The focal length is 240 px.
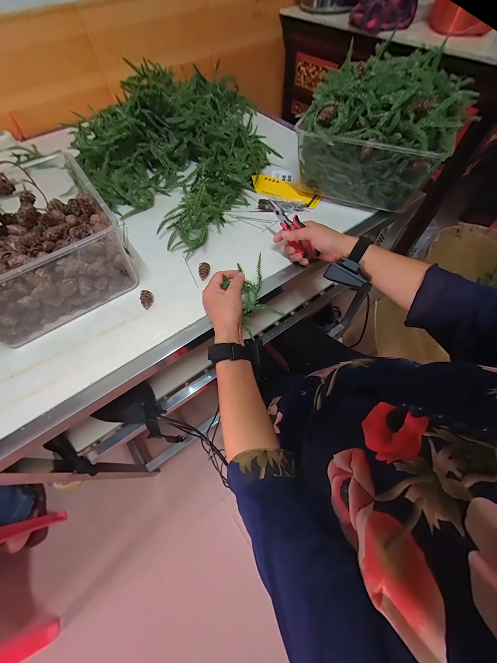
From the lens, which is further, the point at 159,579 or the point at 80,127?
the point at 159,579

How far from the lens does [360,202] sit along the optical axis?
0.57 metres

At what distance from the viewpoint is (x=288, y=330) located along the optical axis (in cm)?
68.6

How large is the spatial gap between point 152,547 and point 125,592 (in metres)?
0.14

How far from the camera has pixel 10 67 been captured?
2.374 feet

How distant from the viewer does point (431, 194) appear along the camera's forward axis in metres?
0.96

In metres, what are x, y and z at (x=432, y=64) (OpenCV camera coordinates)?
(0.334, -0.485, 0.444)

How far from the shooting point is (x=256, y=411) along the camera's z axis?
33.9cm

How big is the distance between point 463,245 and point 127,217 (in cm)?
122.8

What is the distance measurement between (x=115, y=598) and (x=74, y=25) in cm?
192.0

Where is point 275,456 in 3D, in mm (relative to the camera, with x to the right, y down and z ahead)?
(35, 160, 313)

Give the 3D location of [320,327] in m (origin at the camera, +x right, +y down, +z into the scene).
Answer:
(0.307, -0.016, 1.047)

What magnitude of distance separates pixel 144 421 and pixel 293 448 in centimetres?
33.4

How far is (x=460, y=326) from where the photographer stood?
14.00 inches

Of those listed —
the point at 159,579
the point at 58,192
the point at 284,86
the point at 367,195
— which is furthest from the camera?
the point at 284,86

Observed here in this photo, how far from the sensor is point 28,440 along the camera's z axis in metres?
0.37

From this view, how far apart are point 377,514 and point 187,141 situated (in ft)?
2.75

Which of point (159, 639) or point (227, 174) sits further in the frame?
point (159, 639)

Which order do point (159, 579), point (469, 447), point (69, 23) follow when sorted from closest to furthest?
point (469, 447) < point (69, 23) < point (159, 579)

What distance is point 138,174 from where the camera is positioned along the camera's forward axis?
2.157 ft

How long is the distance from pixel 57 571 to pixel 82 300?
105.9cm

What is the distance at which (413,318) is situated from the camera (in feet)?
1.36
